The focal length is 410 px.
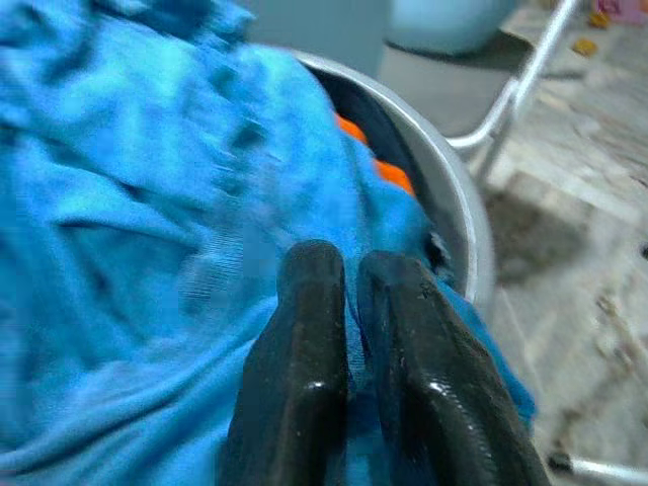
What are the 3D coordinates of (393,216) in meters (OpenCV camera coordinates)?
(0.025, -0.010, 0.159)

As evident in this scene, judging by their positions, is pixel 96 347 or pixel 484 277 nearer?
pixel 96 347

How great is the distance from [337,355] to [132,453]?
6.8 cm

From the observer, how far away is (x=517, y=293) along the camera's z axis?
2.938 ft

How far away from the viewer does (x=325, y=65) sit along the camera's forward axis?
0.967 ft

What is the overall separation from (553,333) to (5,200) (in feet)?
3.07

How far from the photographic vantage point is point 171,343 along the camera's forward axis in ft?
0.43

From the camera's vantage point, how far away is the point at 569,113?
123.5cm

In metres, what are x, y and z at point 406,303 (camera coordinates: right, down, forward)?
(0.013, 0.010, 0.071)

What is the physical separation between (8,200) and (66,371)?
6.3cm

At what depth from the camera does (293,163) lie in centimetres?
16.6

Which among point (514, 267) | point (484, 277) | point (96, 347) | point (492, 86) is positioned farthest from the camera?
point (514, 267)

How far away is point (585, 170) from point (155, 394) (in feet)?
4.15

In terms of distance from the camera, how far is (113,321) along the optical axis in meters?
0.14

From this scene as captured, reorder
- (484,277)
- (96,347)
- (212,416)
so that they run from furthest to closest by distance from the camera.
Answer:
(484,277)
(96,347)
(212,416)

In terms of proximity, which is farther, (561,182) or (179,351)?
(561,182)

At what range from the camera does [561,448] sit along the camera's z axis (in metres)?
0.73

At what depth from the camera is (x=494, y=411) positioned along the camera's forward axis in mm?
57

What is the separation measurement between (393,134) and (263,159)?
122 millimetres

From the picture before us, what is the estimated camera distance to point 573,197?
1050 mm

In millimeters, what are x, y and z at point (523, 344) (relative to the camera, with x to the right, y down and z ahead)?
(397, 208, 834)
